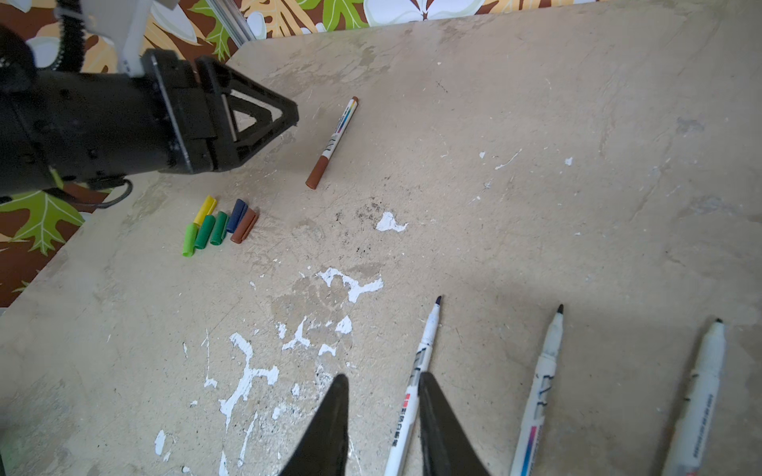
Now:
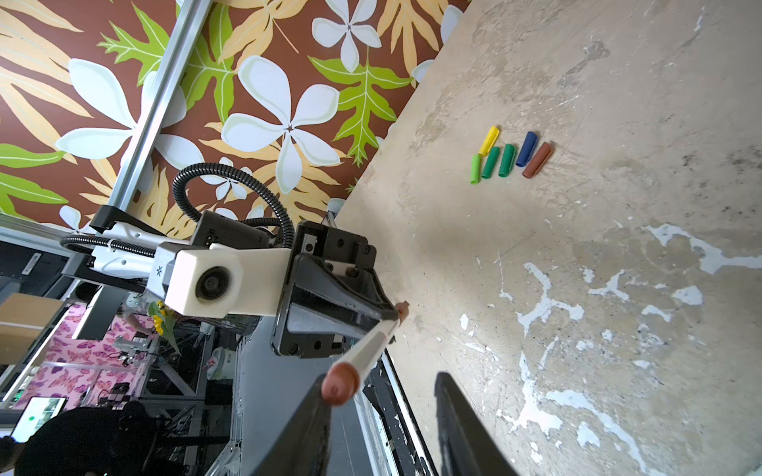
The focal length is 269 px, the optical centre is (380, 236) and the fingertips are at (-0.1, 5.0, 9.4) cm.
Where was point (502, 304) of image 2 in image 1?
[206, 395]
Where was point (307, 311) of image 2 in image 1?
out of view
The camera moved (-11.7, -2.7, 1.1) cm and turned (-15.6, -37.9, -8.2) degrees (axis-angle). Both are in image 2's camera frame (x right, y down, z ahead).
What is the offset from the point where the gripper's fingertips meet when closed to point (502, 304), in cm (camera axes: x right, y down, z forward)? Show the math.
In image 1: (206, 395)
Lens distortion: small
With the camera's turn undone = (206, 395) rotated by (15.6, 37.9, 8.2) degrees = (399, 281)
Parallax in x = 399 - 502 = -103 px
Pixels from centre = 399 - 380 = 19 px
Depth = (focal length · move right - pixels from centre · move ahead) / parallax = (269 · (-11.7) - 19 · 1.1) / (-103) = (-3147.3 - 20.9) / (-103) = -3168.2 / (-103) = 30.8 cm
Right of the camera ≈ 14.0 cm
Down from the camera ≈ 7.3 cm
Offset = (right, down, depth) - fingertips = (14.0, 7.3, 30.8) - (-0.1, 5.0, 9.4) = (14.1, 2.3, 21.4) cm
Would closing now pinch that exact spot? no
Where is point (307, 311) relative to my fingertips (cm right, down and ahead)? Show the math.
In image 1: out of view, so can't triangulate
Depth ≈ 18.3 cm
Right of the camera ≈ -5.0 cm
Down from the camera ≈ 4.8 cm
Offset = (right, down, depth) - fingertips = (-5.0, 4.8, 18.3) - (-0.1, 5.0, 9.4) = (-4.9, -0.2, 8.9) cm
Would closing now pinch that exact spot? no
